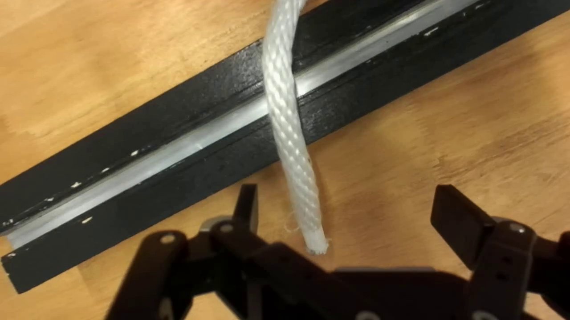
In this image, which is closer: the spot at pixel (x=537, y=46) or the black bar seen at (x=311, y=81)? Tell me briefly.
The black bar seen at (x=311, y=81), I think.
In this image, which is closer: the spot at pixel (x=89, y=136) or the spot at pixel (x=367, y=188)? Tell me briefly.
The spot at pixel (x=89, y=136), I think.
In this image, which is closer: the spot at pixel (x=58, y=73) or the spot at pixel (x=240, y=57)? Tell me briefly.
The spot at pixel (x=240, y=57), I think.
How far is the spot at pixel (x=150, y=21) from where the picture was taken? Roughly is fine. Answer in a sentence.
The camera is 252 millimetres from the spot at pixel (x=150, y=21).
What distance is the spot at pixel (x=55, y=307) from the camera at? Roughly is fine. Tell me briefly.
About 273 millimetres.
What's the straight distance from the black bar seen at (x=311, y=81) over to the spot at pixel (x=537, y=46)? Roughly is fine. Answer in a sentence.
My estimate is 167 millimetres.
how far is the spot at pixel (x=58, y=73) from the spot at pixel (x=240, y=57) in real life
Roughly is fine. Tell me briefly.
Approximately 171 millimetres.
